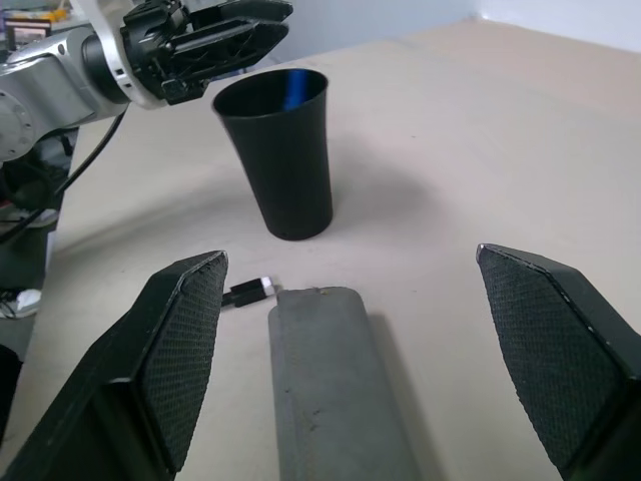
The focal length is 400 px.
Where along the depth axis is the point at (293, 223), counting from the camera? [cm] Roughly is fine. Number only. 32
Which is nearer in depth, the point at (80, 256) or the point at (595, 390)? point at (595, 390)
Who's closer to the camera, the point at (90, 109) or the point at (516, 347)? point at (516, 347)
How far is the point at (595, 390) away from the point at (516, 347)? [cm] Roughly is fine. Number only. 2
Next: the point at (545, 417) or the point at (216, 252), which is closer to the camera? point at (545, 417)
how far apart the point at (80, 256) and the point at (545, 417)
[cm] Roughly is fine. Number only. 38
